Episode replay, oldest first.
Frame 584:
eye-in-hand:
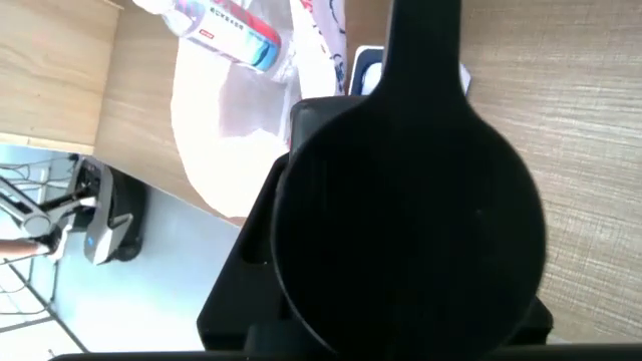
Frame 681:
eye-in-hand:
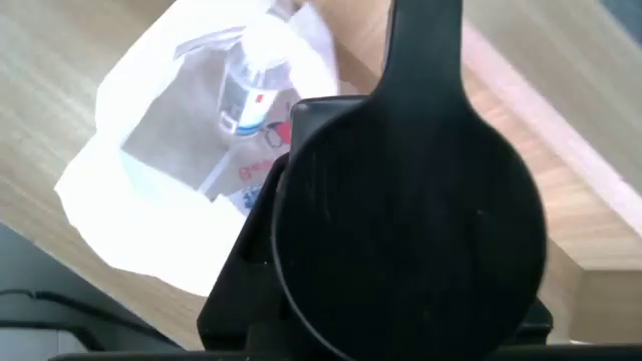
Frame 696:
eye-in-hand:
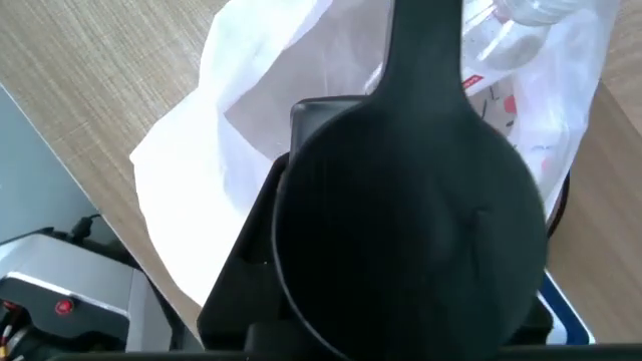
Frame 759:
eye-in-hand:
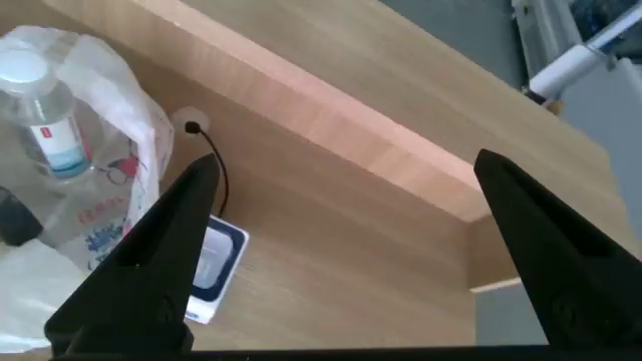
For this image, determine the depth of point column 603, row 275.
The depth is 7.1cm.
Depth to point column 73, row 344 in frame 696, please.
Point column 73, row 344 in frame 696 sits about 74.1cm away.
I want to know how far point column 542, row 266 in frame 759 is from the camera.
Looks like 8.5cm.
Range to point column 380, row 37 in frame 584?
35.1cm or so.
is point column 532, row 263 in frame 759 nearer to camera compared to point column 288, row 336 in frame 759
yes
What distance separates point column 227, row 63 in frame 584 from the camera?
Roughly 47.0cm.
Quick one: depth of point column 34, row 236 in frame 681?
That's 31.9cm.
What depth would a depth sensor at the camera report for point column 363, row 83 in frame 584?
That's 31.1cm.
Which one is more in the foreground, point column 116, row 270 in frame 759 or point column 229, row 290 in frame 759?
Should be point column 116, row 270 in frame 759.
